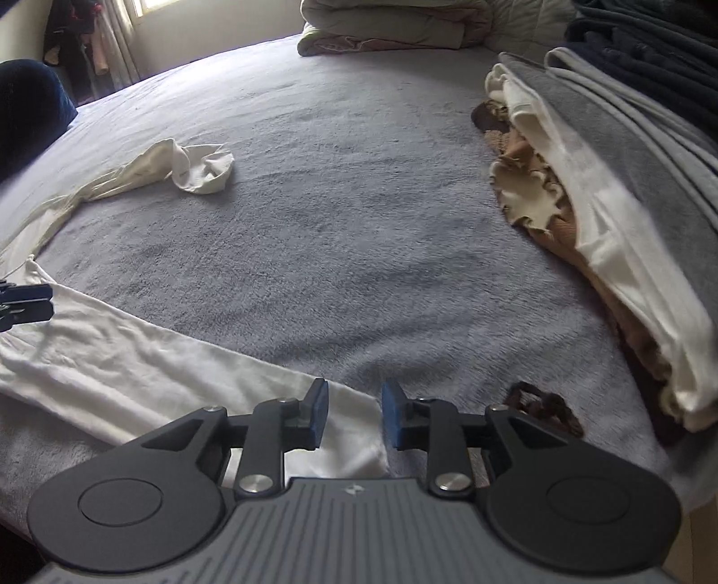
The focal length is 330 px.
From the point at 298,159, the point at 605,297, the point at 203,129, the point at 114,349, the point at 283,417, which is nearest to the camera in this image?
the point at 283,417

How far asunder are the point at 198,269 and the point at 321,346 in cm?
12.8

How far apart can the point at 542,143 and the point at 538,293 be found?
122 millimetres

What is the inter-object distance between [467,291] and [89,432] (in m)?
0.268

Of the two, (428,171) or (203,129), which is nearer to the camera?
(428,171)

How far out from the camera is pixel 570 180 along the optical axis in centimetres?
18.4

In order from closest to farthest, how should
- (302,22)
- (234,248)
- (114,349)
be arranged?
(114,349)
(234,248)
(302,22)

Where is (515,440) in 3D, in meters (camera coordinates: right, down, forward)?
(0.037, 0.031, 0.067)

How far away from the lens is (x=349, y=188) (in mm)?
283

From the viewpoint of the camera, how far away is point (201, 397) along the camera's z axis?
0.172m

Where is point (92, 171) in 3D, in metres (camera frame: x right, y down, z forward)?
(-0.496, -0.253, 0.448)

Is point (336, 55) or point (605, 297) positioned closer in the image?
point (605, 297)

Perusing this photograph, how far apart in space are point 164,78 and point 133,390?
150.9cm

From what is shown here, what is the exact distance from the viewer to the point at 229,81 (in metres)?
0.657

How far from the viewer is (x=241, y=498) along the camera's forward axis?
0.053 metres

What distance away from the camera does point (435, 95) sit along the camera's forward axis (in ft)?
1.400

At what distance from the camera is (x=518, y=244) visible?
21.7 cm

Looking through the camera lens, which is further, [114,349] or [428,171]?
[428,171]

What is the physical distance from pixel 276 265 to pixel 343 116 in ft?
0.924

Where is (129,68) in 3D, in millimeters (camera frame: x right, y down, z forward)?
(-1721, -1807, 1611)

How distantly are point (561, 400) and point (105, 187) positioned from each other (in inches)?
22.35

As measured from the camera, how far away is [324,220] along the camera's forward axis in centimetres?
26.0

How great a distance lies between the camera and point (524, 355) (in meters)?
0.169
